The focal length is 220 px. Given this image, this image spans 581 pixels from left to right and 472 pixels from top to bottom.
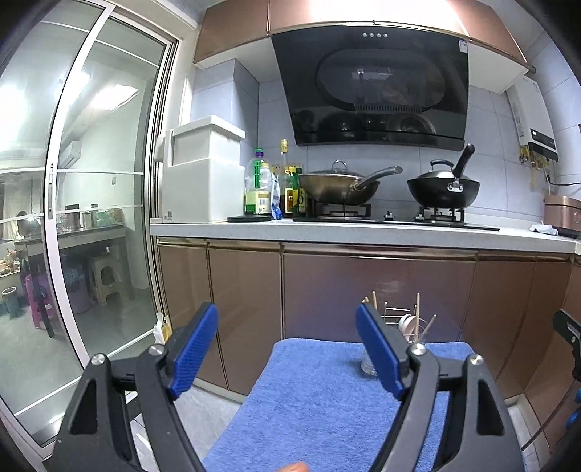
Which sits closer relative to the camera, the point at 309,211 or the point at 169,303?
the point at 169,303

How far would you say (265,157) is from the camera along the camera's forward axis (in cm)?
117.2

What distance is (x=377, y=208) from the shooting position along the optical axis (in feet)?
3.391

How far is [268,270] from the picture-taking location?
0.639 metres

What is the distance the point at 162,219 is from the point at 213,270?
0.303 m

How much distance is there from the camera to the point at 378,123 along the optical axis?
2.826ft

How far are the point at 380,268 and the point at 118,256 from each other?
3.516 ft

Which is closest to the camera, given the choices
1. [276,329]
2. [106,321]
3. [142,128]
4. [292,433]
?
[292,433]

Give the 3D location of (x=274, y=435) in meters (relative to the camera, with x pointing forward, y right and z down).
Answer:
(0.292, -0.023, 0.344)

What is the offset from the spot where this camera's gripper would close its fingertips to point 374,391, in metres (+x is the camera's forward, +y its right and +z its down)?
(0.256, 0.193, 0.291)

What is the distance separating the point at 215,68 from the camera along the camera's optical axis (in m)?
0.839

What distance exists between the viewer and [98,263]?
0.717 meters

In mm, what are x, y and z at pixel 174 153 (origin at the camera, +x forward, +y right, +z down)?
(708, -422, -339)

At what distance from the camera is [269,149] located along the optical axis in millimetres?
1158

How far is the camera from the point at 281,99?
42.68 inches

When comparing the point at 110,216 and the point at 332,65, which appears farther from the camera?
the point at 110,216

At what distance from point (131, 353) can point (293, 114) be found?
141.7 cm

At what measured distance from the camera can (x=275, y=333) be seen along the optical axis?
669 millimetres

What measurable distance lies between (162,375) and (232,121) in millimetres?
1036

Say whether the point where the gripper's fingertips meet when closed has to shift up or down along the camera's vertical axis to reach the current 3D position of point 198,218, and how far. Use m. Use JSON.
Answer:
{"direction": "up", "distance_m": 0.119}

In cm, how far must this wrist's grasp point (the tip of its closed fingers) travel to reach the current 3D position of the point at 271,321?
57.5

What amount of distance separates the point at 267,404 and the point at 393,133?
44.73 inches

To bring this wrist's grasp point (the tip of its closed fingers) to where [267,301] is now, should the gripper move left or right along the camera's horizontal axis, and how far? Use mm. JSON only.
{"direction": "left", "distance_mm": 61}

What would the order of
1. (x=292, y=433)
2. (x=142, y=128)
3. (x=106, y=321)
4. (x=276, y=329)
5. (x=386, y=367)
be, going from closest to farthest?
(x=386, y=367) → (x=292, y=433) → (x=276, y=329) → (x=106, y=321) → (x=142, y=128)

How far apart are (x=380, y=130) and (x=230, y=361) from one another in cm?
119.9

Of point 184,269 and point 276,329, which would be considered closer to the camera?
point 276,329

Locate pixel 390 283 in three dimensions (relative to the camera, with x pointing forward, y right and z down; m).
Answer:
(0.537, 0.270, 0.103)
